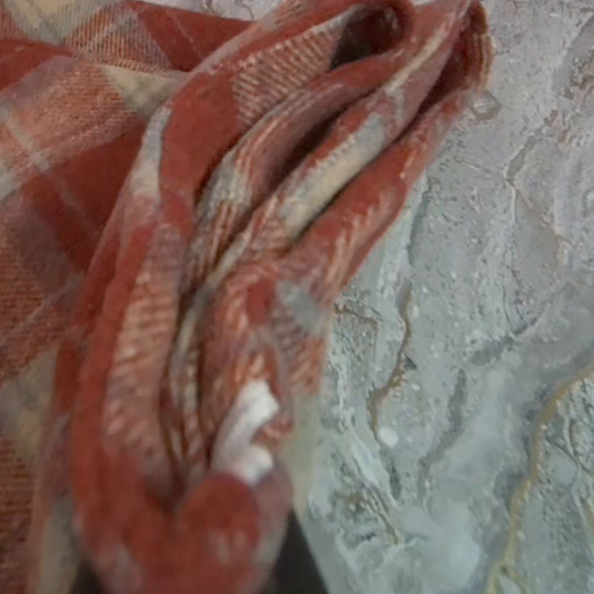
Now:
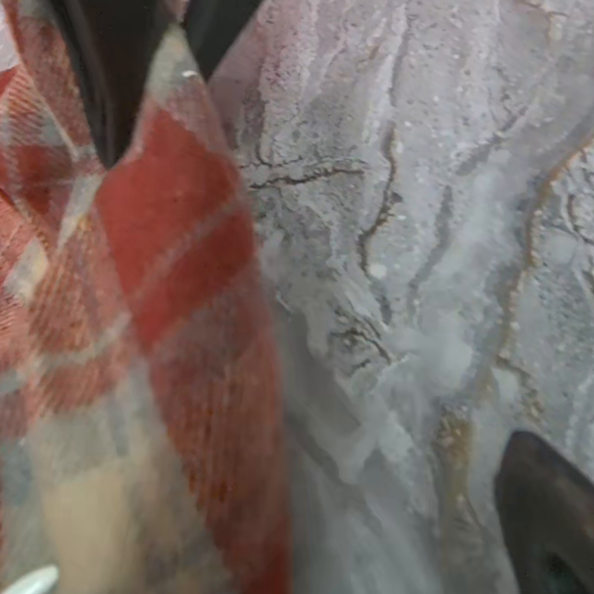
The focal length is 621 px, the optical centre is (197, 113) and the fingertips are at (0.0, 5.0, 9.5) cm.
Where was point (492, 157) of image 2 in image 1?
[504, 356]
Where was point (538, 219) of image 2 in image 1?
[543, 434]
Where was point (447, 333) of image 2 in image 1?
[456, 526]
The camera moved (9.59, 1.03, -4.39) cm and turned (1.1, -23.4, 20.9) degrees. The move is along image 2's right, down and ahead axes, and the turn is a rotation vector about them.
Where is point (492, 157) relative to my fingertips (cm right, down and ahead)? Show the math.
Match in image 1: (504, 356)
Lens distortion: small
Without the rotation = (504, 356) rotated by (-1.1, 23.4, -20.9) degrees = (1047, 237)
Shift in x = 1047 - 492 = 555 px
Pixels from centre = 1047 - 197 = 850 px
Depth = (focal length * move right - pixels from centre * move ahead) / shift = (621 * 9.59 - 850 * (-4.39)) / 555 = (5955.39 - (-3731.5)) / 555 = 9686.89 / 555 = 17.5 cm
Right of the camera = (x - centre x) * depth / focal length = (492 - 197) * 17.5 / 621 = 8.3 cm
Down from the camera = (y - centre y) * depth / focal length = (157 - 113) * 17.5 / 621 = 1.2 cm
From the fingertips = (right, down, depth) - fingertips = (8.3, 1.2, 17.5) - (0.0, 5.0, 9.5) = (8.3, -3.8, 8.0) cm
Between the fingers? no
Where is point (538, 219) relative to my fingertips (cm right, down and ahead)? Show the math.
Match in image 1: (543, 434)
Lens distortion: small
Without the rotation = (543, 434) rotated by (-1.1, 23.4, -20.9) degrees = (1184, 334)
Shift in x = 1184 - 538 = 646 px
Pixels from centre = 1184 - 197 = 987 px
Depth = (focal length * move right - pixels from centre * move ahead) / shift = (621 * 9.59 - 987 * (-4.39)) / 646 = (5955.39 - (-4332.93)) / 646 = 10288.32 / 646 = 15.9 cm
Right of the camera = (x - centre x) * depth / focal length = (538 - 197) * 15.9 / 621 = 8.7 cm
Down from the camera = (y - centre y) * depth / focal length = (219 - 113) * 15.9 / 621 = 2.7 cm
From the fingertips = (right, down, depth) - fingertips = (8.7, 2.7, 15.9) - (0.0, 5.0, 9.5) = (8.7, -2.3, 6.4) cm
Between the fingers? no
